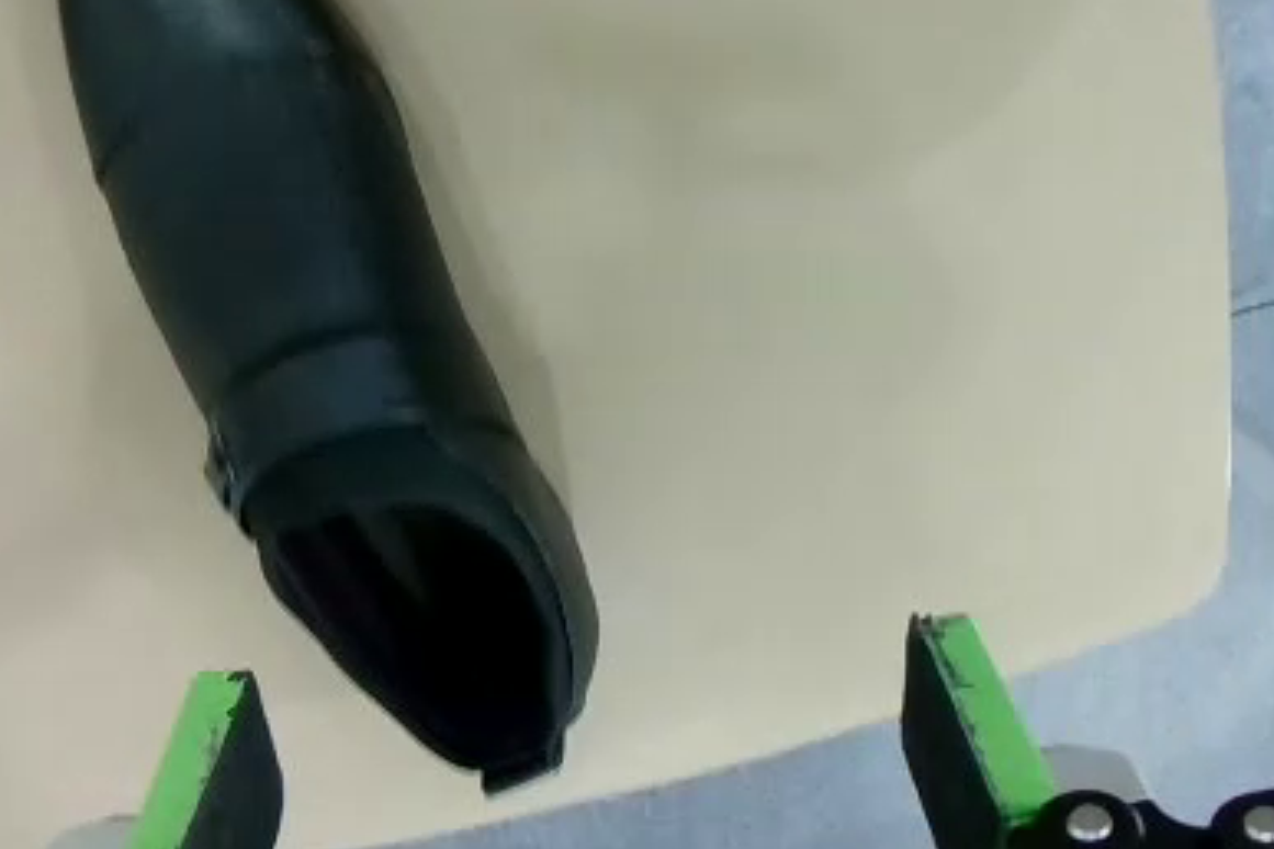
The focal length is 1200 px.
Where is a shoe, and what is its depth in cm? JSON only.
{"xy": [317, 330], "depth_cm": 27.3}
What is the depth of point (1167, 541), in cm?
42.1
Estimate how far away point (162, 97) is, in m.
0.283
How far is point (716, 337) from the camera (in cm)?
37.1
